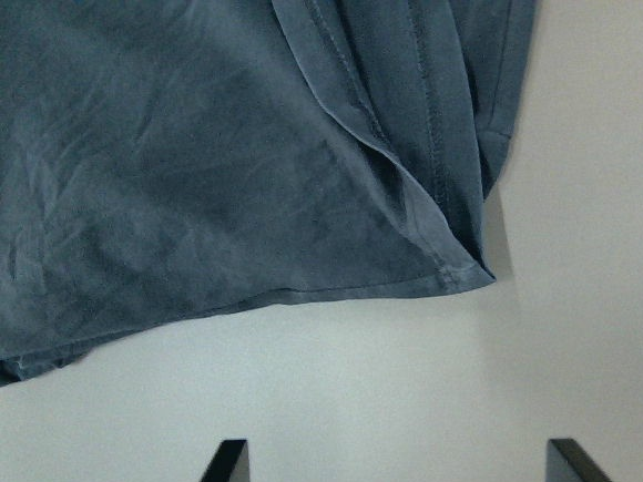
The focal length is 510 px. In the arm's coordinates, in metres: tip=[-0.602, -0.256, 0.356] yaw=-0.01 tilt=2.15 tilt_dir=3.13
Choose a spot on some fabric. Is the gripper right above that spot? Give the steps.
Fabric: at (221, 165)
Where the gripper would land: (396, 454)
Gap right in the picture ~ -0.159 m
Gap up in the picture ~ -0.103 m (measured parallel to the ground, though from here the point appears above the landing spot)
Picture right, in the arm's axes = (cos(yaw), sin(yaw)) = (cos(-0.01), sin(-0.01)) = (1.000, -0.010)
Picture up, in the arm's axes = (-sin(yaw), cos(yaw)) = (0.010, 1.000)
Move = gap right * picture right + gap up * picture up = -0.159 * (1.000, -0.010) + (-0.103) * (0.010, 1.000) = (-0.160, -0.101) m
Goal = tip + move = (-0.602, -0.256) + (-0.160, -0.101) = (-0.762, -0.357) m
Distance to move = sqrt((-0.160)**2 + (-0.101)**2) = 0.189 m
Lined up (within 0.02 m)? 0.189 >= 0.02, so no
